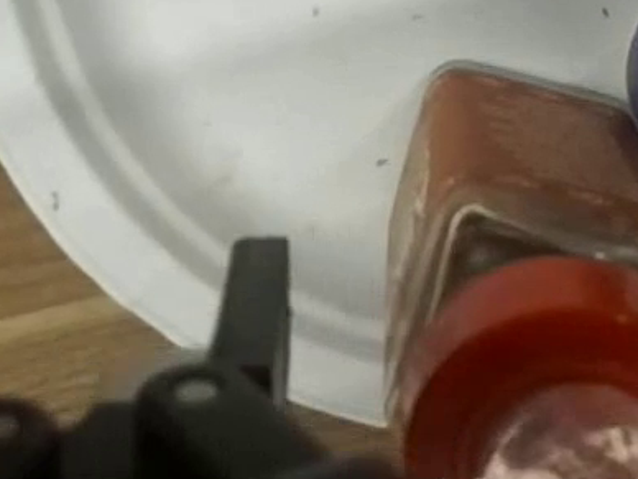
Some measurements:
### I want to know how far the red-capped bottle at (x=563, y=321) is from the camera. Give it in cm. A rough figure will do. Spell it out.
fifteen centimetres

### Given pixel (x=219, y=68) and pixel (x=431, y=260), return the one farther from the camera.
pixel (x=219, y=68)

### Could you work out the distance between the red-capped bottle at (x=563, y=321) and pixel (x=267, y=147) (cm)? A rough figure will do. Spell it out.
twelve centimetres

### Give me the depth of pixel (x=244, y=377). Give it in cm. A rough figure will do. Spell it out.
thirteen centimetres

